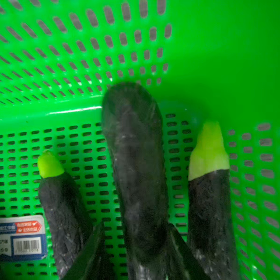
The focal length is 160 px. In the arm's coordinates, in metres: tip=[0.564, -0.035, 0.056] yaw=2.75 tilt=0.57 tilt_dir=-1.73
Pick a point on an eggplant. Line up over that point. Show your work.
Eggplant: at (133, 150)
Going straight down, the gripper lands at: (144, 212)
Error right in the picture ≈ -0.001 m
Error up in the picture ≈ 0.044 m
Picture right, in the arm's axes = (cos(yaw), sin(yaw)) = (cos(2.75), sin(2.75)) = (-0.924, 0.382)
Picture up, in the arm's axes = (-sin(yaw), cos(yaw)) = (-0.382, -0.924)
Move = error right * picture right + error up * picture up = -0.001 * (-0.924, 0.382) + 0.044 * (-0.382, -0.924) = (-0.016, -0.041) m
Goal = tip + move = (0.564, -0.035) + (-0.016, -0.041) = (0.548, -0.076) m
Distance to move = sqrt((-0.016)^2 + (-0.041)^2) = 0.044 m
Lined up to begin with (within 0.02 m)? 0.044 >= 0.02, so no
